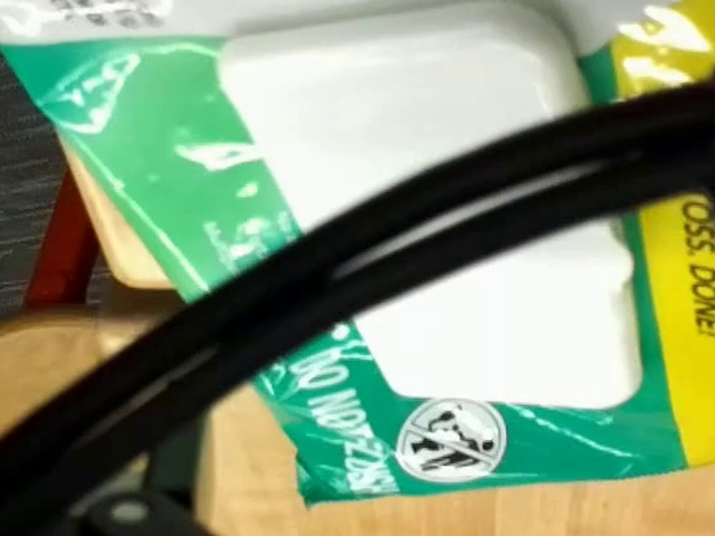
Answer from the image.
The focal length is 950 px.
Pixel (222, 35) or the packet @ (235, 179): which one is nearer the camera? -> Of the packet @ (235, 179) and pixel (222, 35), the one nearer the lens is pixel (222, 35).
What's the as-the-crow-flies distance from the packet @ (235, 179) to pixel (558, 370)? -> The actual distance between the packet @ (235, 179) and pixel (558, 370) is close to 8 centimeters.
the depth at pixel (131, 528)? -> The distance from the camera to pixel (131, 528) is 11 centimeters.
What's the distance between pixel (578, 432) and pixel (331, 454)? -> Going straight from pixel (578, 432) to pixel (331, 454) covers 7 centimeters.
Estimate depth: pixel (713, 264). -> The distance between the camera and pixel (713, 264) comes out to 19 centimeters.
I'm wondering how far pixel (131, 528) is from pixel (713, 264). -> Measured point to point, pixel (713, 264) and pixel (131, 528) are 12 centimeters apart.
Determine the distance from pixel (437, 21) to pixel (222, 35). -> The distance from pixel (437, 21) to pixel (222, 35) is 4 centimeters.
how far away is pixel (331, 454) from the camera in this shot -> Pixel (331, 454) appears at a camera distance of 27 centimeters.
